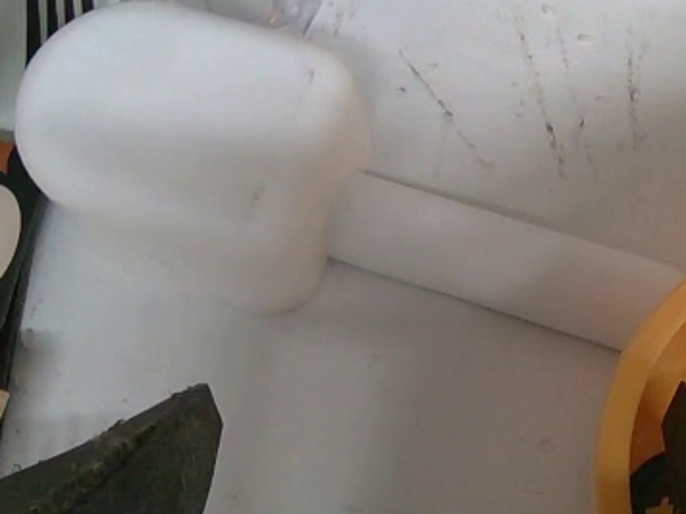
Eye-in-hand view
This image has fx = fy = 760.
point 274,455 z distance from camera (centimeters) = 19.2
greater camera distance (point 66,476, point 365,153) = point 365,153
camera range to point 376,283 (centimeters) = 20.7
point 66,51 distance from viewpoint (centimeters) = 19.8
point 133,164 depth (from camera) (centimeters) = 18.4
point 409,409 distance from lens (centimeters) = 19.3
